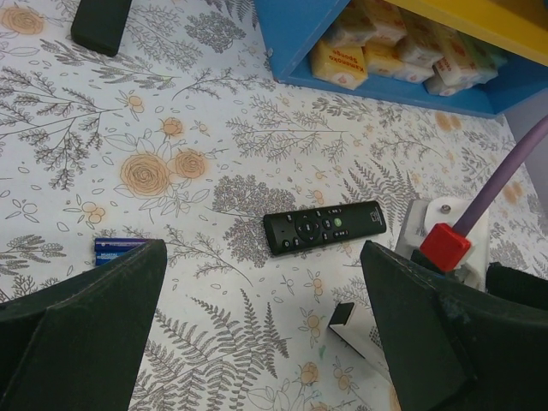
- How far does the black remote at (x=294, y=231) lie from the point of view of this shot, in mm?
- around 316 mm
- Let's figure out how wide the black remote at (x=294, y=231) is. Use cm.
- around 3.7 cm
